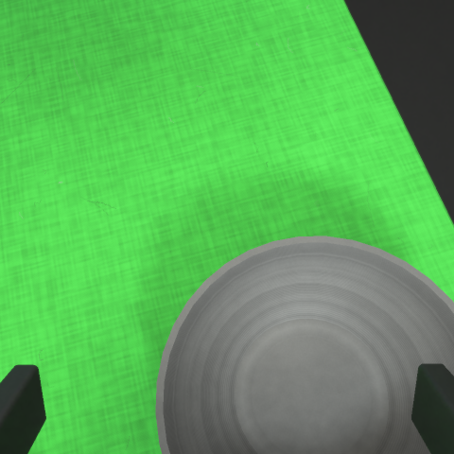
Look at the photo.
How far ahead of the fingertips, in the direction they point, is the spot at (x=76, y=289)?
[1] 3.8 cm
[2] 22.1 cm
[3] 12.3 cm
[4] 6.9 cm
3
Is the spot at (x=376, y=104) left or right of the gripper, and by how much?
[1] right: 8.9 cm
[2] left: 8.9 cm
1
Which vertical adjustment, up or down in the camera picture, aims the jaws straight at the spot at (x=376, y=104)?
[1] down
[2] up
2
For the next grasp on the bowl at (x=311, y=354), shift left or shift right?
[1] right
[2] left
1
How far must the arm move sideways so the gripper is aligned with the spot at (x=76, y=289)?
[1] right: 7.8 cm
[2] left: 7.8 cm
2
